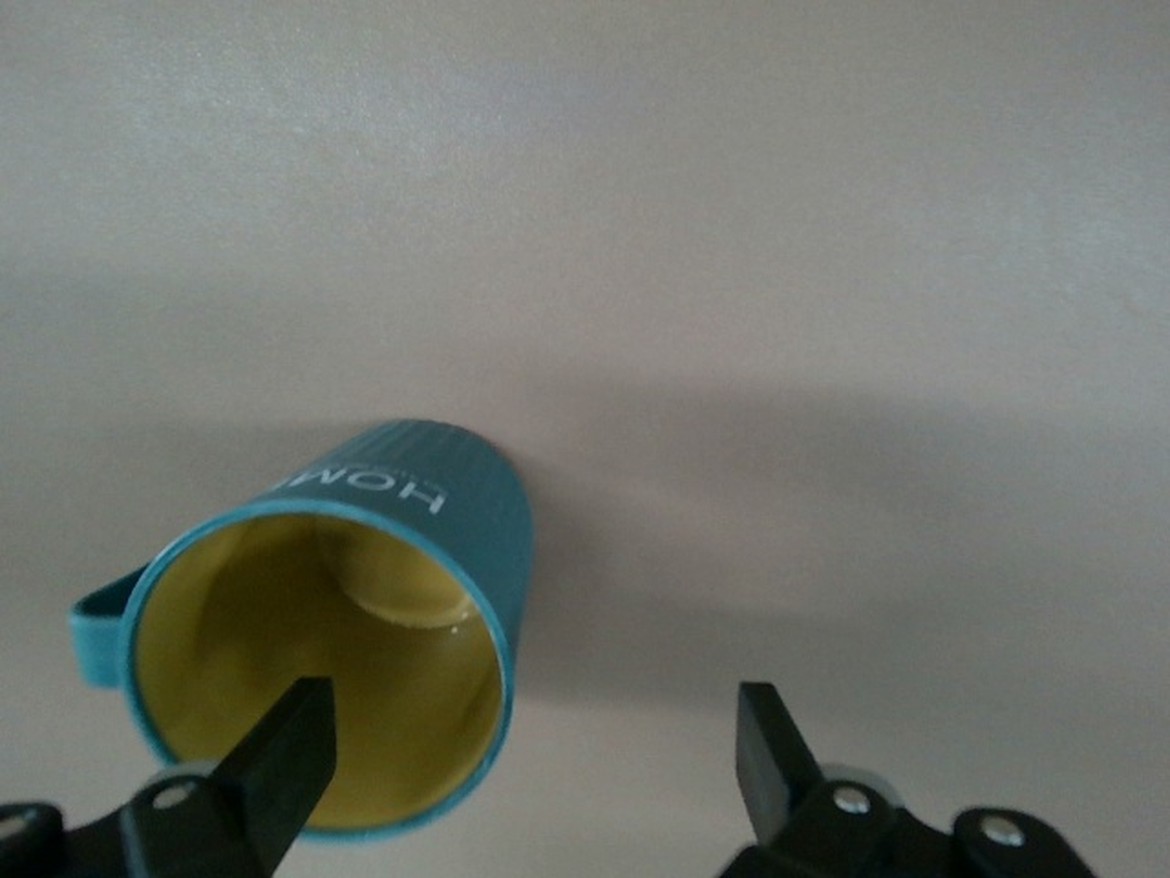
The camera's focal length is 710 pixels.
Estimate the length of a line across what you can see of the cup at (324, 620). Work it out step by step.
True size ≈ 8.0 cm
Edges: (256, 498), (434, 818)
Size in the image = √((434 − 256)² + (818 − 498)²) = 366 px
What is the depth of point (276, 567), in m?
0.215
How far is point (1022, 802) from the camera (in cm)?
26.6
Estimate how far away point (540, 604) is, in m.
0.248
